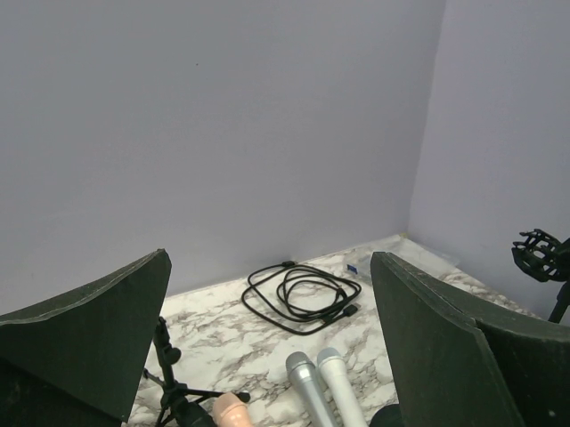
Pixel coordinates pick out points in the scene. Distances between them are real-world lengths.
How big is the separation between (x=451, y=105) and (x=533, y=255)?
1.462 ft

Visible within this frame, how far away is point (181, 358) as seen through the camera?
639mm

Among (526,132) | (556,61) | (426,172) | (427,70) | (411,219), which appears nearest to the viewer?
(556,61)

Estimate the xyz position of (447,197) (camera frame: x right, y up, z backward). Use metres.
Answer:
(0.444, 0.058, -0.964)

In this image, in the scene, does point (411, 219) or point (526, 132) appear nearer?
point (526, 132)

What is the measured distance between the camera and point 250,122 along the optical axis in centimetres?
73.7

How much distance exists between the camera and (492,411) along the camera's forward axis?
0.068 m

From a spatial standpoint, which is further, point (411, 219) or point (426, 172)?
point (411, 219)

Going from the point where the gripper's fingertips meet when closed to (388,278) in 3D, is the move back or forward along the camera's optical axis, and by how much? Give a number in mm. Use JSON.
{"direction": "back", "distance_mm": 23}

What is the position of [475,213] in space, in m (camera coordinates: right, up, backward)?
(0.488, 0.010, -0.900)

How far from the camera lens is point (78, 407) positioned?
8.4cm

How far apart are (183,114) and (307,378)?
0.527 m

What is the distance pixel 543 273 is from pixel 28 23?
3.073 ft

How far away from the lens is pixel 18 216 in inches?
23.82

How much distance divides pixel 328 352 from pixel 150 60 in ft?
1.972

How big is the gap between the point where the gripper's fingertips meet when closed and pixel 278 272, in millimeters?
753

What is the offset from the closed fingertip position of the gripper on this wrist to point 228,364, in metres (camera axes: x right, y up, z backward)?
(-0.101, -0.248, -0.482)

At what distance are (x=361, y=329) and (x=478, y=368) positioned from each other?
2.250 ft

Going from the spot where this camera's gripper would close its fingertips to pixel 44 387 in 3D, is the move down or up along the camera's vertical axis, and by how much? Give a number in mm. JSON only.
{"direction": "down", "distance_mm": 17}

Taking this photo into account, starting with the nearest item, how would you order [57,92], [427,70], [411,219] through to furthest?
1. [57,92]
2. [427,70]
3. [411,219]

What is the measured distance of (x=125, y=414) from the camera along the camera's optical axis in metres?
0.108

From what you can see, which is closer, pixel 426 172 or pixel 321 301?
pixel 321 301

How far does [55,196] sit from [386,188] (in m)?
0.804

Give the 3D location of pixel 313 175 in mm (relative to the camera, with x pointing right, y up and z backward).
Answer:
(64, 104, -866)

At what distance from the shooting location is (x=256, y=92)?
28.33 inches

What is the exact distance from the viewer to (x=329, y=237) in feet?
3.192

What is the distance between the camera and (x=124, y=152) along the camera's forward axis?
64.5 centimetres
